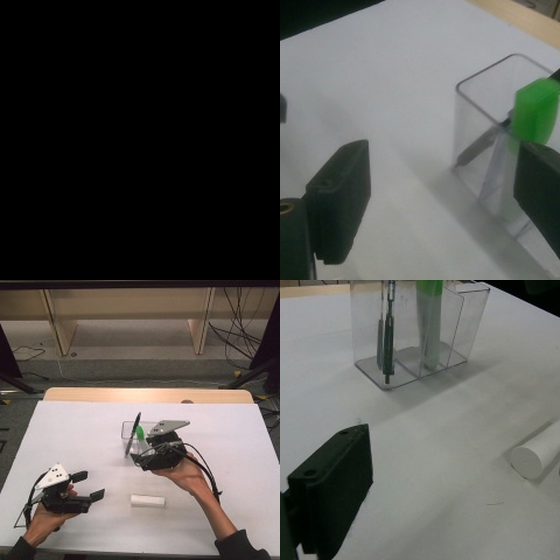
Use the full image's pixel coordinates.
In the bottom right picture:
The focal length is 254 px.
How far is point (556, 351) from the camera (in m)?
0.401
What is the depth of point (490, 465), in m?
0.203
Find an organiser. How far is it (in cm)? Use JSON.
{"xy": [421, 332], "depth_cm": 22.5}
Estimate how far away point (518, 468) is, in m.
0.201
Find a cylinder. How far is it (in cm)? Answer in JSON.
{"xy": [538, 453], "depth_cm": 18.7}
